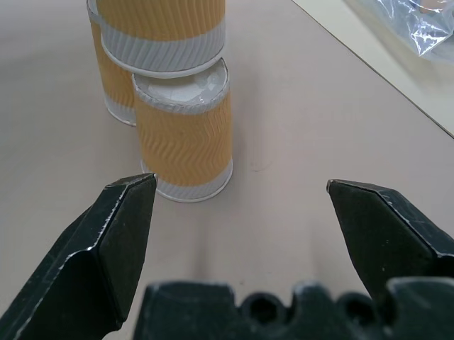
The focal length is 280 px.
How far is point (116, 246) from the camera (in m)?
0.07
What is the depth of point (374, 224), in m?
0.07
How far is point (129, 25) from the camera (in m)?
0.13
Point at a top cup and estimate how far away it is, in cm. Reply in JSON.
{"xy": [157, 38], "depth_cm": 13.3}
